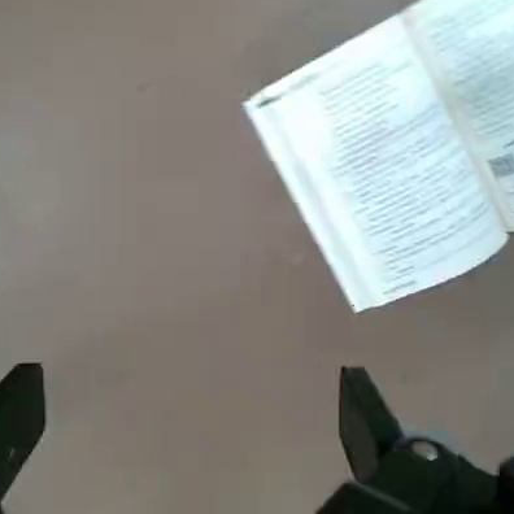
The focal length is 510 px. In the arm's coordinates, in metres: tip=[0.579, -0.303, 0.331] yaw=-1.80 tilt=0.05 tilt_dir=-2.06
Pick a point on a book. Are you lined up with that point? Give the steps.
Book: at (469, 123)
Spot straight below the gripper: (203, 214)
Error right in the image ≈ 0.247 m
Error up in the image ≈ 0.084 m
Image right, in the arm's axes = (cos(yaw), sin(yaw)) = (cos(-1.80), sin(-1.80)) = (-0.227, -0.974)
Image up, in the arm's axes = (-sin(yaw), cos(yaw)) = (0.974, -0.227)
Move = error right × image right + error up × image up = 0.247 × (-0.227, -0.974) + 0.084 × (0.974, -0.227) = (0.026, -0.260) m
Target = tip + move = (0.579, -0.303) + (0.026, -0.260) = (0.605, -0.563) m
Distance to move = √(0.026² + (-0.260)²) = 0.261 m
Lined up (within 0.02 m)? 0.261 ≥ 0.02, so no
